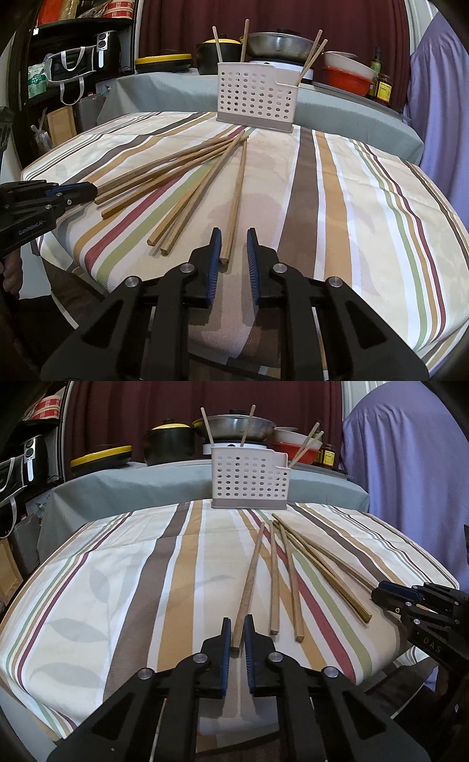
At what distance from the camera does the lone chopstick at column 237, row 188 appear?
It's about 18.3 cm away.
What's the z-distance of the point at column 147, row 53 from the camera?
Somewhere near 91.0 cm.
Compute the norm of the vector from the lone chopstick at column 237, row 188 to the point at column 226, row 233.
Close to 6.2 cm.
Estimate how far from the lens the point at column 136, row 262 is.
Maybe 10.7 cm.
